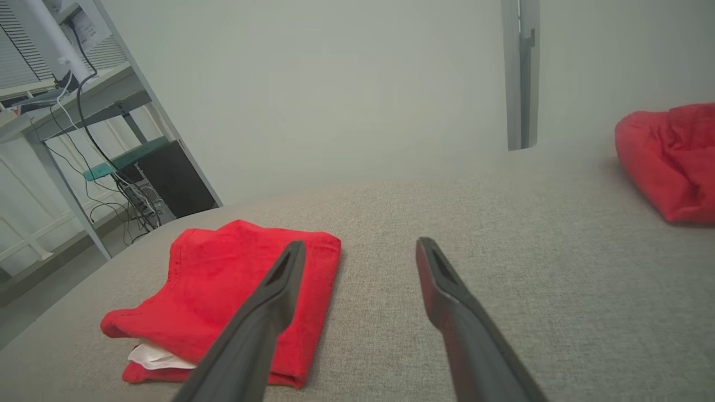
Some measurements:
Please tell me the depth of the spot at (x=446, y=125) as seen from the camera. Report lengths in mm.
It's 694 mm away.
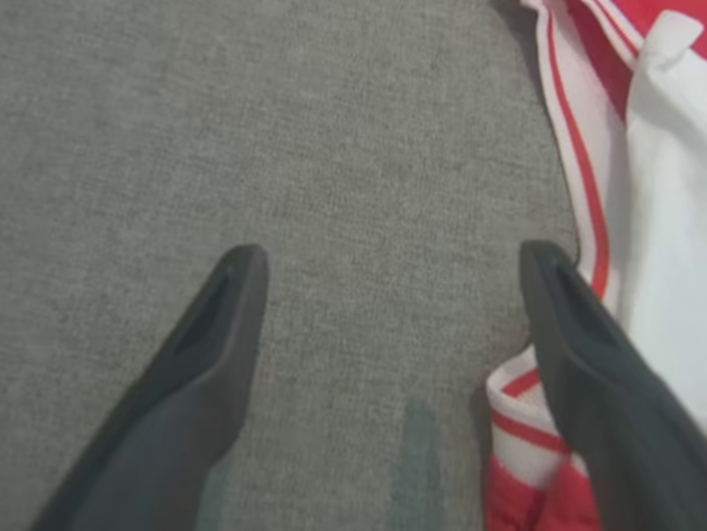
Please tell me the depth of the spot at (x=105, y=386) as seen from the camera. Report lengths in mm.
It's 144 mm away.
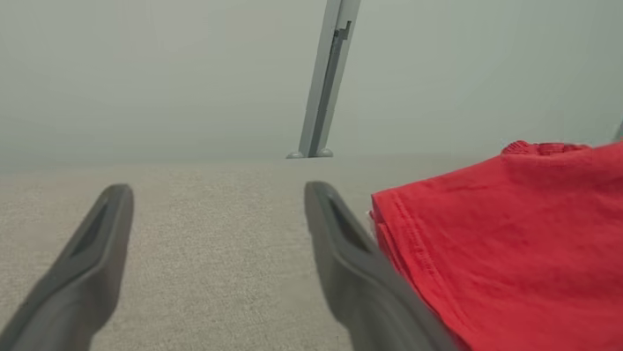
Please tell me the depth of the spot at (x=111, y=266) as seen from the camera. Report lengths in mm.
It's 75 mm away.
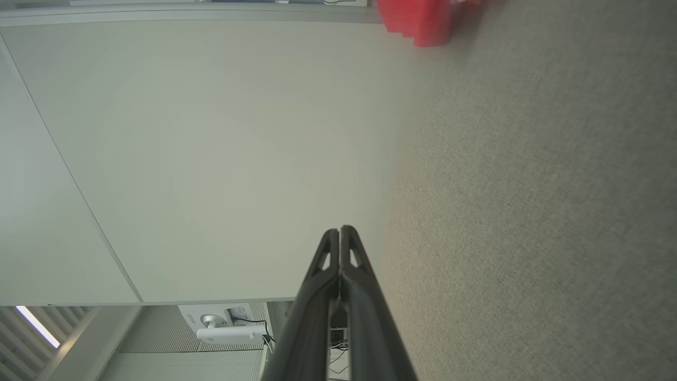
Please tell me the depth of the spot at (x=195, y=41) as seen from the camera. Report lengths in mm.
It's 625 mm away.
